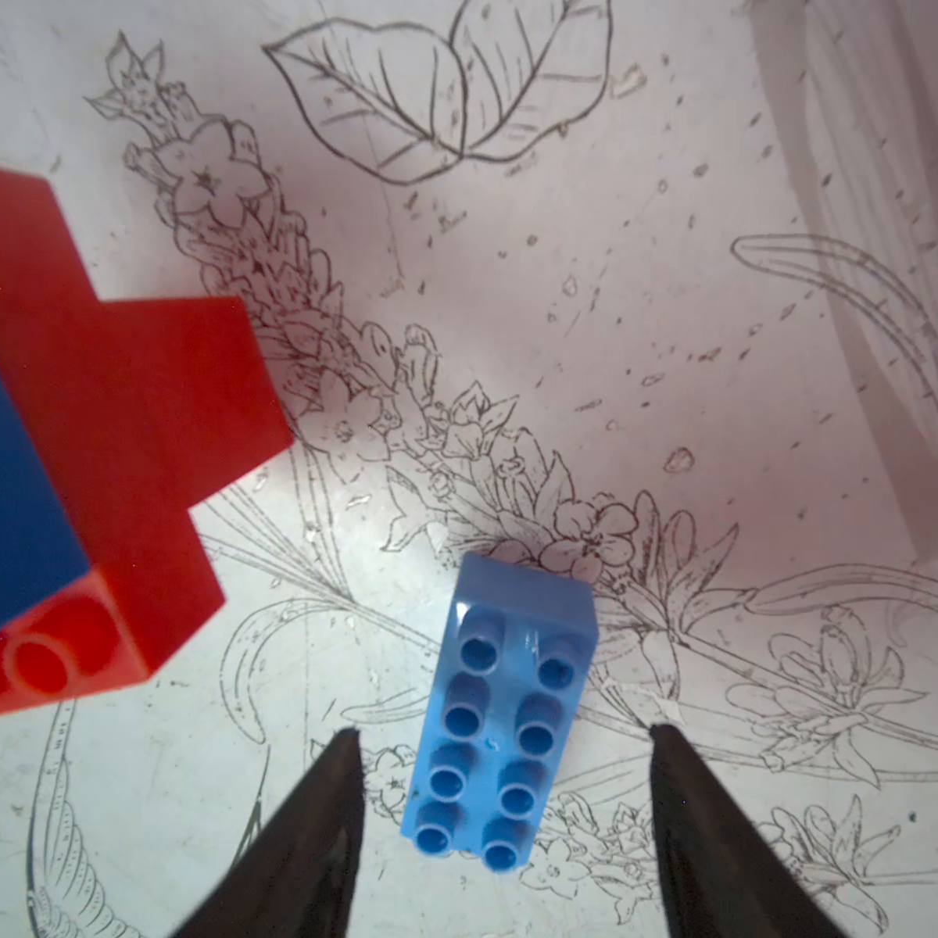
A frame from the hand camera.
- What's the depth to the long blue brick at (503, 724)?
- 4 inches
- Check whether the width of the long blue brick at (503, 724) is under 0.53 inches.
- No
